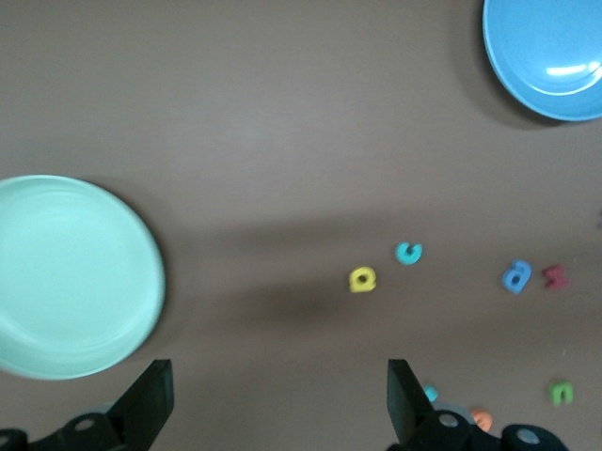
the green plate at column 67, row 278 forward offset from the gripper tips along the gripper's pointing direction (inches):
8.4
fingertip-to-green plate lateral offset (inches; use signs: + is right):
-9.4
